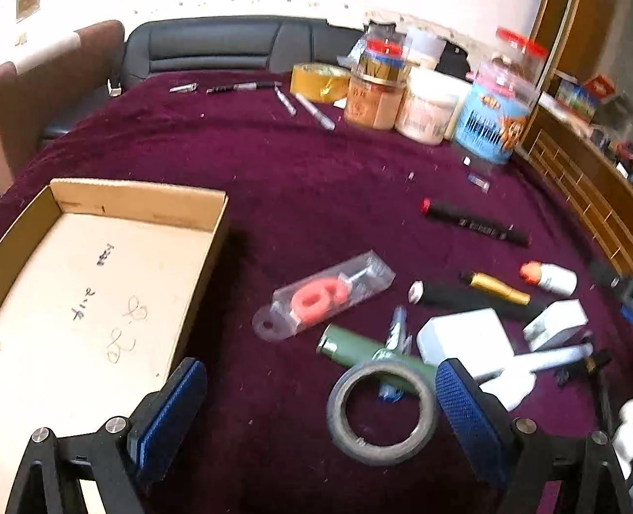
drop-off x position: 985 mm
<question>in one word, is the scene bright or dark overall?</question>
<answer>bright</answer>
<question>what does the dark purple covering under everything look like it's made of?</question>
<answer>it looks like a soft velvet-like fabric.</answer>
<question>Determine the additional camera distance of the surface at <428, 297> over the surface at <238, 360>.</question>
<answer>4.1 centimeters.</answer>
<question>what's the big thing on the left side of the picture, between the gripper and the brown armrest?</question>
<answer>it's an open cardboard box with some handwriting inside.</answer>
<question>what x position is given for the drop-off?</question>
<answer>the drop-off x position is 985 mm.</answer>
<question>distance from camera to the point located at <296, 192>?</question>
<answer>28.5 centimeters.</answer>
